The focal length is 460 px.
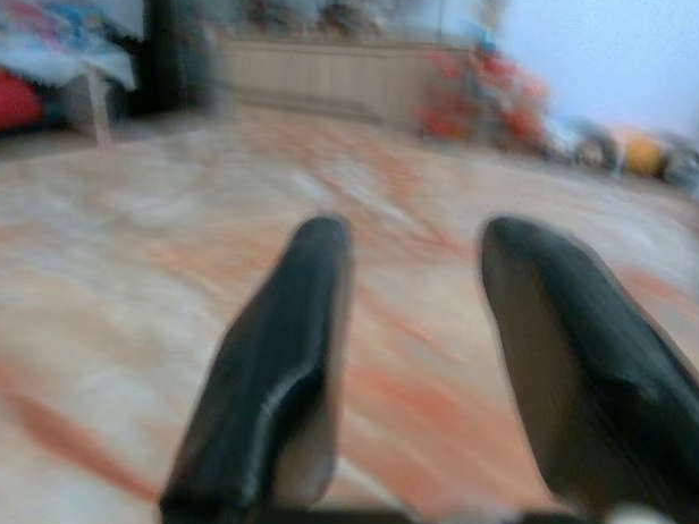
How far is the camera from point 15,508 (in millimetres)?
189

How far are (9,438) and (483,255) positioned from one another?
0.788 feet

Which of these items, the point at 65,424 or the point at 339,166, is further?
the point at 339,166

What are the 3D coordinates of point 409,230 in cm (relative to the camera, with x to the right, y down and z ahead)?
(6.2, -3.3, 48.2)

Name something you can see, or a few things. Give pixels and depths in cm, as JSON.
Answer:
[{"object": "pink-veined marble", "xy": [125, 281], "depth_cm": 35.8}]

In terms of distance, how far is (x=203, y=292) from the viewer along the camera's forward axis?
1.144ft

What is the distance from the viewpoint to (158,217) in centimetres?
48.1

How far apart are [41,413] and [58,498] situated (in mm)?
59

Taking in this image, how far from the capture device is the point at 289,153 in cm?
79.9

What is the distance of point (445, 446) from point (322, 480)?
17.2cm

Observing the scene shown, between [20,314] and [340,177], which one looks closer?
[20,314]

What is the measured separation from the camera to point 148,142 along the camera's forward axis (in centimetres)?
86.8

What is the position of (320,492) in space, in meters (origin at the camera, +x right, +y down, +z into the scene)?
(-0.005, 0.037, 0.075)

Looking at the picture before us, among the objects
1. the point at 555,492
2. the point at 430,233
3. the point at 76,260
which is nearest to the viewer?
the point at 555,492

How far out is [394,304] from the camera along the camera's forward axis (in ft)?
1.138

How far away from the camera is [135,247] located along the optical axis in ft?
1.353

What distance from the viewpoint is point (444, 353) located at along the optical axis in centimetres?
29.6

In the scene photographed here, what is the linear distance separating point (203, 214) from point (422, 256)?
0.239 meters
